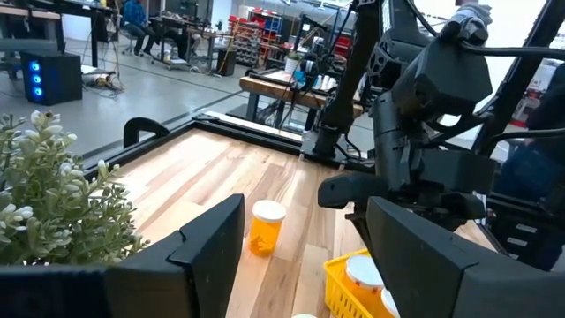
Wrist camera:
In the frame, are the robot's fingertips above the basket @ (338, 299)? Yes
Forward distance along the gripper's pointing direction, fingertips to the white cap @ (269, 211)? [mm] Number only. 240
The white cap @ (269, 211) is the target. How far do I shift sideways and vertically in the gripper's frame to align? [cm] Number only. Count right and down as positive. -3.1, 13.7
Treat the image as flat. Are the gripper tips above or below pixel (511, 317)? Above
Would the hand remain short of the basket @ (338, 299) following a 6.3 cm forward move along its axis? Yes
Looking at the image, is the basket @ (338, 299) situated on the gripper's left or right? right
